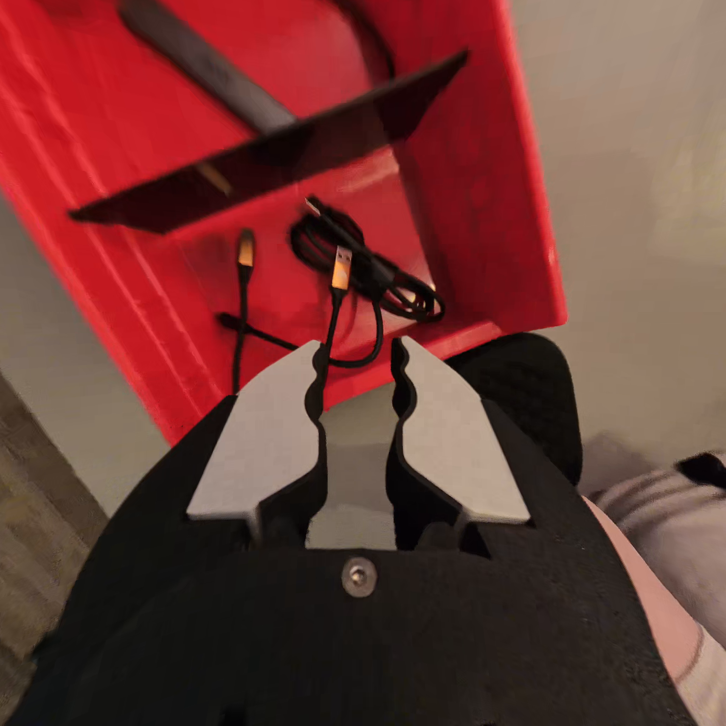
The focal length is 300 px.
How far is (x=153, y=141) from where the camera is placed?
203 mm

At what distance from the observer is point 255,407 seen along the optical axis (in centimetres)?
8.9

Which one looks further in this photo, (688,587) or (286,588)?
(688,587)

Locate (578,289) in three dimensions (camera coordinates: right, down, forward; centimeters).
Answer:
(18.5, -6.3, 26.2)

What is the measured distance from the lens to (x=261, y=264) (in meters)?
0.230

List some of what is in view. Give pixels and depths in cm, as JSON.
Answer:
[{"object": "divided red bin", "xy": [491, 188], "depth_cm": 16.5}, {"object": "matte grey tabletop", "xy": [628, 157], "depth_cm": 23.8}, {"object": "pale sleeve", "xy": [667, 530], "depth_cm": 29.4}, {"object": "black divider panel", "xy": [275, 153], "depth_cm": 16.0}]

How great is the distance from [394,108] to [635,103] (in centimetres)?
20.7

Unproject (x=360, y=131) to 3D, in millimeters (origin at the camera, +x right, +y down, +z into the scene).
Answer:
(-1, -133, 176)

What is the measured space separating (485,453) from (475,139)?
0.550 ft

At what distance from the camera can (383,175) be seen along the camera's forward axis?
8.83 inches

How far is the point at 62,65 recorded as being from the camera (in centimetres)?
17.4

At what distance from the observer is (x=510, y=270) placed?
7.02 inches

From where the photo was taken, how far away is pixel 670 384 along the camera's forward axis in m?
0.295

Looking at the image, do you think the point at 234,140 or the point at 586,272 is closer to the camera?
the point at 234,140

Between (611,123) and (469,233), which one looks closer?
(469,233)

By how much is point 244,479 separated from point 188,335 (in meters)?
0.155

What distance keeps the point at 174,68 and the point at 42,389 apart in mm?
250

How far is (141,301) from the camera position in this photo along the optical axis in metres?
0.165
